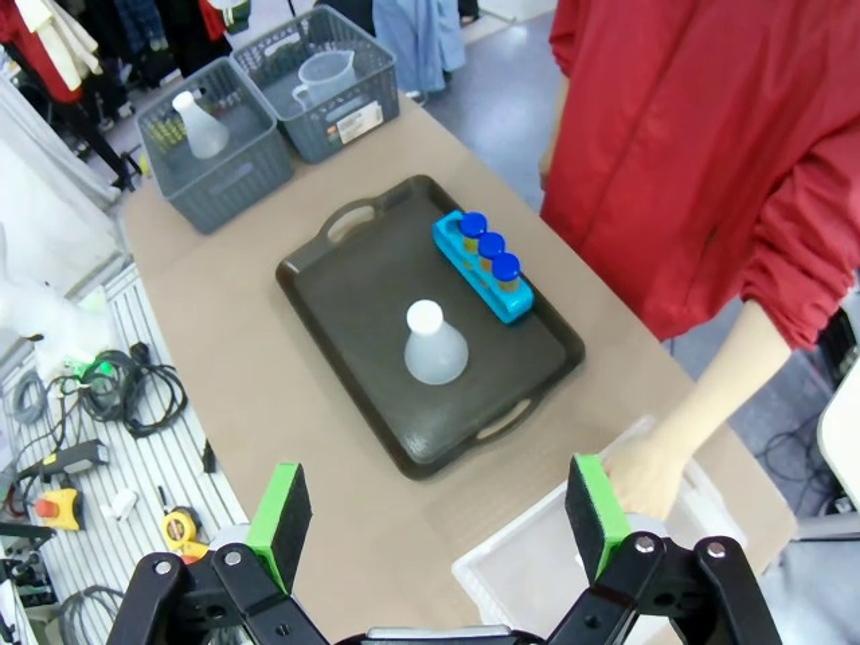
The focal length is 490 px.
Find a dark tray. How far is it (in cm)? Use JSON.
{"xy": [354, 281], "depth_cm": 71.4}
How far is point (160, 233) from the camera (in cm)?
81.2
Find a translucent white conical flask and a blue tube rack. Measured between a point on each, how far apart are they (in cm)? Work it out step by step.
Translucent white conical flask: pixel (437, 350), depth: about 56.2 cm
Blue tube rack: pixel (512, 305), depth: about 61.7 cm
Offset in the image plane: about 11.1 cm
Depth offset = 61.7 - 56.2 = 5.5 cm
Distance = sqrt(offset in the image plane^2 + depth offset^2) = sqrt(11.1^2 + 5.5^2) = 12.4 cm
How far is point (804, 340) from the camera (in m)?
0.400
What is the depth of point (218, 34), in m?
1.467
